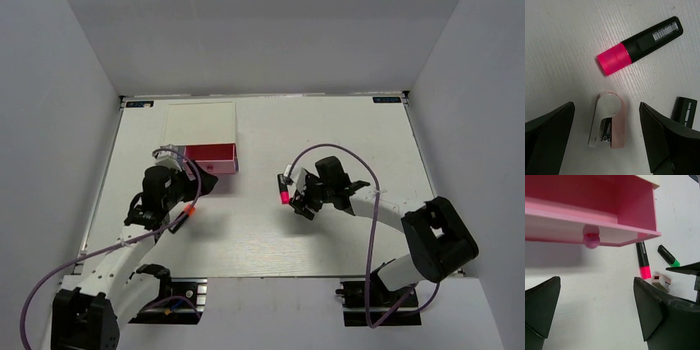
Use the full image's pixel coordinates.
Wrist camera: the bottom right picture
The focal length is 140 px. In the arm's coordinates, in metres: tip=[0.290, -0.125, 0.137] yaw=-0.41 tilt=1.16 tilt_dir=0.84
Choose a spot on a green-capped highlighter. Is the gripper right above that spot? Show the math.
Green-capped highlighter: pixel (669, 256)
Spot straight below the gripper: (556, 283)
Offset right in the picture ≈ 0.341 m
Offset up in the picture ≈ 0.089 m
Picture right, in the arm's axes = (cos(yaw), sin(yaw)) = (cos(-0.41), sin(-0.41)) = (0.917, -0.399)
Picture up, in the arm's axes = (-sin(yaw), cos(yaw)) = (0.399, 0.917)
Move = offset right × picture right + offset up × picture up = 0.341 × (0.917, -0.399) + 0.089 × (0.399, 0.917) = (0.348, -0.054) m
Goal = tip + move = (0.290, -0.125) + (0.348, -0.054) = (0.638, -0.179) m
Distance to move = √(0.348² + (-0.054)²) = 0.352 m
Lined up (within 0.02 m)? 0.352 ≥ 0.02, so no
